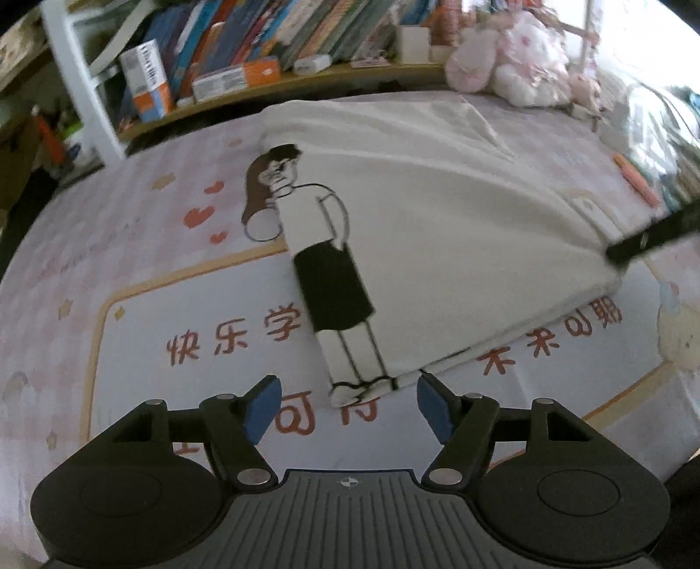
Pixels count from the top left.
Question: Guess how far the pink printed desk mat at (143, 280) is from the lens. No need to be exact.
Answer: 25cm

Question: The white T-shirt at (437, 245) and the bookshelf at (245, 47): which of them is farther from the lens?
Answer: the bookshelf

Question: Camera-to-wooden shelf at (306, 82) range? No need to be exact.
Answer: 44cm

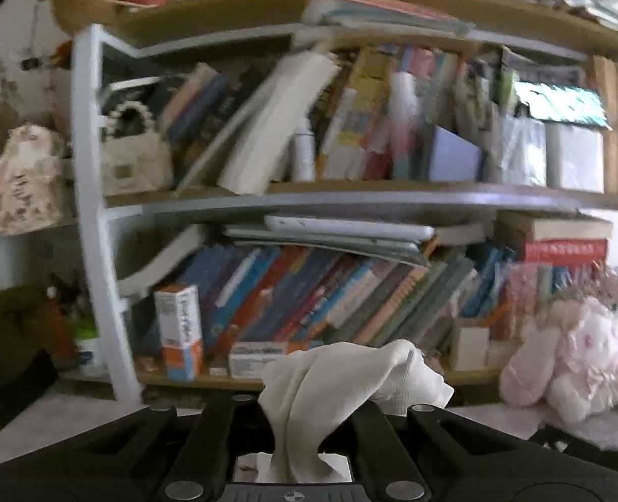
Question: Guess how far the spot at (245, 287) is from the lens. No need to be exact.
Answer: 58cm

Question: The white garment at (346, 385) and the spot at (200, 124): which of them is farther from the lens?
Answer: the spot at (200, 124)

Question: Camera-to-bookshelf at (346, 199) range? No need to be exact.
Answer: 48cm

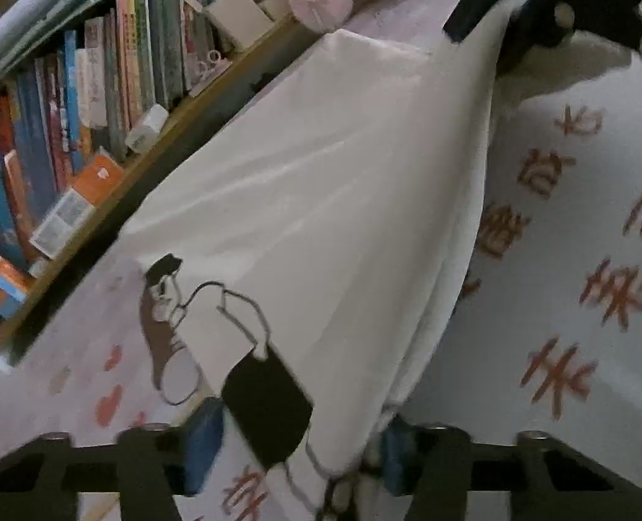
Question: Guess how far the low bookshelf at (46, 116) is from the lens. No need to be exact.
Answer: 48cm

Question: The white garment at (325, 190) and the spot at (589, 384): which of them is farther from the lens?
Answer: the white garment at (325, 190)

Question: Camera-to-spot at (617, 420) range? No need to be exact.
Answer: 11cm

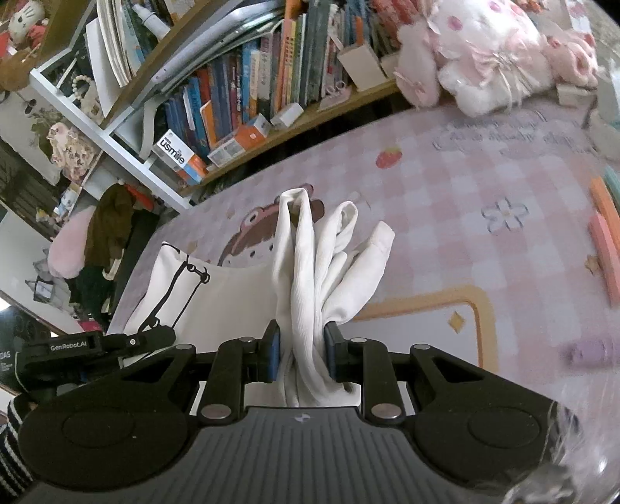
Question: Guess how far the spot at (290, 182) is from the lens. No need to be exact.
Answer: 45cm

Question: The spot at (343, 368) and the pink checked desk at (484, 186): which of them is farther from the lens?
Answer: the pink checked desk at (484, 186)

Question: Camera-to-spot at (126, 200) range? No need to be exact.
Answer: 72cm

